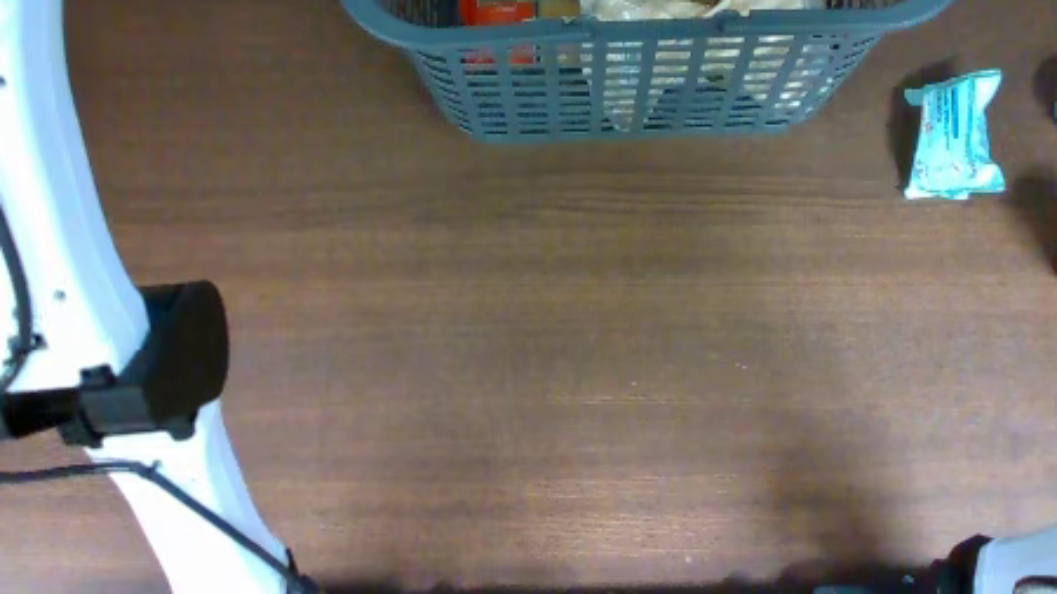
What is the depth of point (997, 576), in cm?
65.7
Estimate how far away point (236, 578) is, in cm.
63.2
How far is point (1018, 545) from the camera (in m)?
0.648
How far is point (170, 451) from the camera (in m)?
0.556
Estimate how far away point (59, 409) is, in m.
0.525
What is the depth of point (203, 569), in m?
0.621
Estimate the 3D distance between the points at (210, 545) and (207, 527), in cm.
1.8
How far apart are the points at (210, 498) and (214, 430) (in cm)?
3.8
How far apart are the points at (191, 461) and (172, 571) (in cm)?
10.6
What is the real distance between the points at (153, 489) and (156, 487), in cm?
0.3
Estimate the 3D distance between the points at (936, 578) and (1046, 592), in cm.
12.5
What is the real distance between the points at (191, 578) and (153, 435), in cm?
13.0
